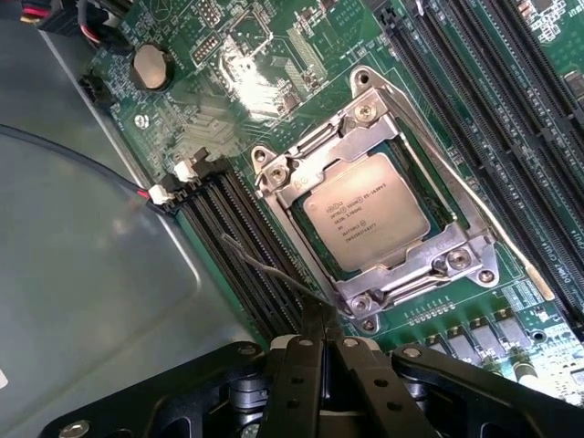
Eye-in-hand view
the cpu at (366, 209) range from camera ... 15.0 cm
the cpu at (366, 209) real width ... 4.3 cm
